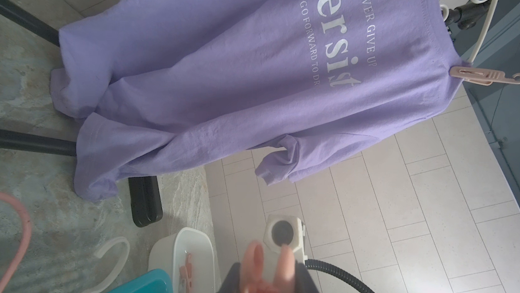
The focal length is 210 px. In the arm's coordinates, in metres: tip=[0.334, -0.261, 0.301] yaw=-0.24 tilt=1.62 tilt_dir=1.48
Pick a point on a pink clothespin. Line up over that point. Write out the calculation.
Pink clothespin: pixel (266, 291)
Spot straight below the gripper: (268, 268)
Error right in the image ≈ -0.005 m
Error up in the image ≈ -0.015 m
Image right, in the arm's axes = (cos(yaw), sin(yaw)) = (cos(-0.24), sin(-0.24)) = (0.971, -0.238)
Image up, in the arm's axes = (-sin(yaw), cos(yaw)) = (0.238, 0.971)
Move = error right × image right + error up × image up = -0.005 × (0.971, -0.238) + (-0.015) × (0.238, 0.971) = (-0.008, -0.013) m
Goal = tip + move = (0.334, -0.261) + (-0.008, -0.013) = (0.326, -0.274) m
Length of the move = √((-0.008)² + (-0.013)²) = 0.015 m
Lined up already (within 0.02 m)? 0.015 < 0.02, so yes
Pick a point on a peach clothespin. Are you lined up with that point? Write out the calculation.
Peach clothespin: pixel (485, 76)
Spot straight below the gripper: (268, 268)
Error right in the image ≈ 0.029 m
Error up in the image ≈ 0.253 m
Image right, in the arm's axes = (cos(yaw), sin(yaw)) = (cos(-0.24), sin(-0.24)) = (0.971, -0.238)
Image up, in the arm's axes = (-sin(yaw), cos(yaw)) = (0.238, 0.971)
Move = error right × image right + error up × image up = 0.029 × (0.971, -0.238) + 0.253 × (0.238, 0.971) = (0.088, 0.239) m
Goal = tip + move = (0.334, -0.261) + (0.088, 0.239) = (0.422, -0.022) m
Length of the move = √(0.088² + 0.239²) = 0.255 m
Lined up (within 0.02 m)? 0.255 ≥ 0.02, so no
